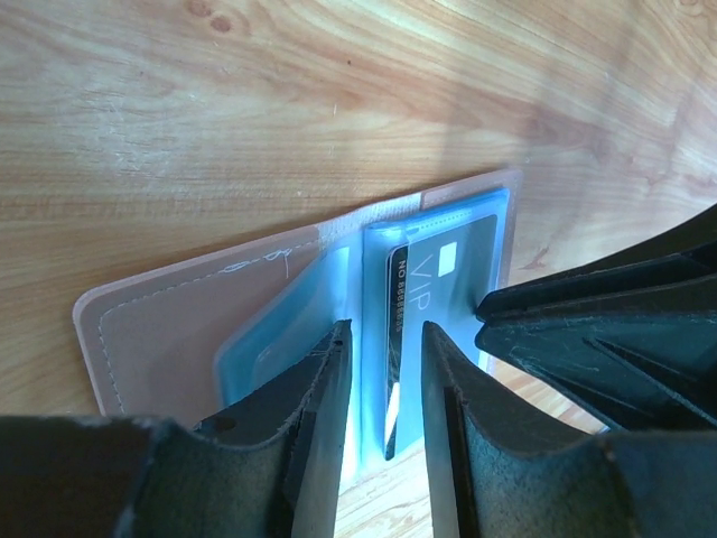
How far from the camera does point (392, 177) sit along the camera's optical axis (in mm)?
150

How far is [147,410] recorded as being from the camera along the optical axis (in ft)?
0.383

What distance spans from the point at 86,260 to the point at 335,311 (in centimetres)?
7.0

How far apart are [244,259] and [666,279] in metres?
0.137

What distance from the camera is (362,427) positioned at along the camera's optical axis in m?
0.178

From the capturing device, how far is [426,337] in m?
0.130

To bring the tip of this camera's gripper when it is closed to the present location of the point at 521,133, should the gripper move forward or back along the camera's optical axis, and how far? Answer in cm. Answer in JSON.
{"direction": "forward", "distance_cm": 4.5}

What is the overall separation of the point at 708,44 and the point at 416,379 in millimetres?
340

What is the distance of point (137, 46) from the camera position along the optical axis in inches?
3.62

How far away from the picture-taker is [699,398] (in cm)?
14.8

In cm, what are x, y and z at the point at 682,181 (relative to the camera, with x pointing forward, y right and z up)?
(39.4, 27.7, 7.5)

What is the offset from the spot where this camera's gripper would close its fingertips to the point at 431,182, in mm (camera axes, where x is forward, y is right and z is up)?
(15, 17, 48)

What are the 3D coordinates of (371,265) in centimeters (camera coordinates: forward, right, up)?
(14.8, 0.4, 0.1)

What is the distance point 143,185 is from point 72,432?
0.077 m

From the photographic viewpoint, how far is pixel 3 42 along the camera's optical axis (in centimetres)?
7.9

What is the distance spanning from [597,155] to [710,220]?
108 millimetres

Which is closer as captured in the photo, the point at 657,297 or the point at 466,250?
the point at 657,297

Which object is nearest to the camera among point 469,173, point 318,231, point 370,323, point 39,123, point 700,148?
point 39,123

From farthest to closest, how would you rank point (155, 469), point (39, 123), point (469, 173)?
point (469, 173), point (39, 123), point (155, 469)

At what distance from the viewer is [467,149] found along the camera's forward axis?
172 mm

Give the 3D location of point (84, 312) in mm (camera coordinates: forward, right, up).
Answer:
(101, -55, -9)

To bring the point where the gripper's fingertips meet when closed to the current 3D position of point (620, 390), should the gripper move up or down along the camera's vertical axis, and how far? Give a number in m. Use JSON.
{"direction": "down", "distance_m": 0.024}

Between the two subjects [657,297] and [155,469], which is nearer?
[155,469]

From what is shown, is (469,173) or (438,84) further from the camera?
(469,173)

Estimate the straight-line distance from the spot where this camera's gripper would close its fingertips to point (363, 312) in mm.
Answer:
11

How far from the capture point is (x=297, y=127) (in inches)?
4.76

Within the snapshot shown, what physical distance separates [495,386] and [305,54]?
0.285 ft
